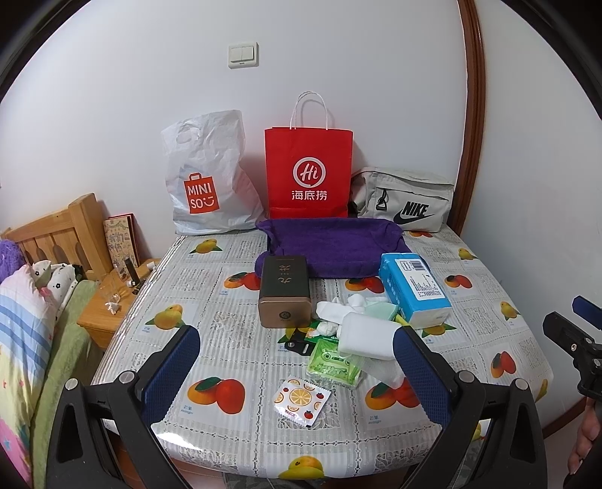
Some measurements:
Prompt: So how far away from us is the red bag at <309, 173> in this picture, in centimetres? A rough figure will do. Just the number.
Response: 58

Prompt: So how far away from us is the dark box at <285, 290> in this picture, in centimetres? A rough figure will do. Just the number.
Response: 35

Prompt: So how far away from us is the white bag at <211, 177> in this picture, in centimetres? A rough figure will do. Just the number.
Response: 49

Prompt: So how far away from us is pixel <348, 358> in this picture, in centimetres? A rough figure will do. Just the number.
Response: 28

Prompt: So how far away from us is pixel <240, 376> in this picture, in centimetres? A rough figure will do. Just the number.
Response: 29

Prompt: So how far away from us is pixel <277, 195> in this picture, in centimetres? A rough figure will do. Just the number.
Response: 62

